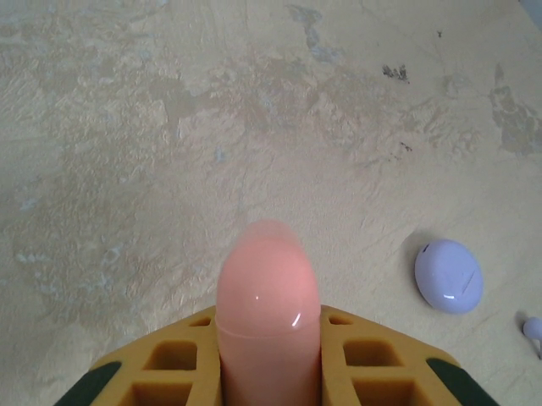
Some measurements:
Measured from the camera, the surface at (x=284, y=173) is 211 mm away.
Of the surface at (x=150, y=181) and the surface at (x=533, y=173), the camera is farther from the surface at (x=533, y=173).
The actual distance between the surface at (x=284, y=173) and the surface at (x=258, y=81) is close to 69 mm.
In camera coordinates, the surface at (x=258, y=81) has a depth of 227 mm.
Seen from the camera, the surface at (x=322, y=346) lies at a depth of 65 mm.
